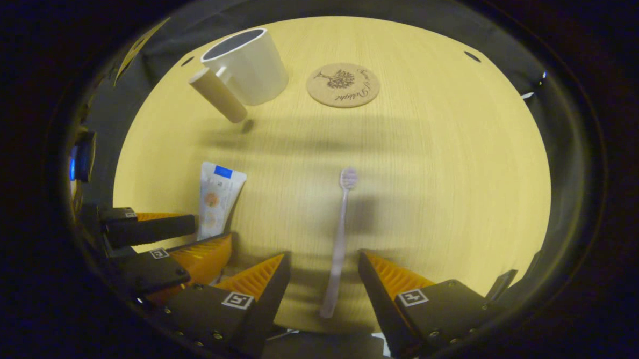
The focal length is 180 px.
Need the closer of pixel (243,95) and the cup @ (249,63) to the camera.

cup @ (249,63)

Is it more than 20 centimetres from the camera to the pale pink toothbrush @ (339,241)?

no

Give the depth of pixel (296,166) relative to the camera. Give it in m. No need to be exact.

0.17

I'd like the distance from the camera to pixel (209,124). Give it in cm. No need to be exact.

20

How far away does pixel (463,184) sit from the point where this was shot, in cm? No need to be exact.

14

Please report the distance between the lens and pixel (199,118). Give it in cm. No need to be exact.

21

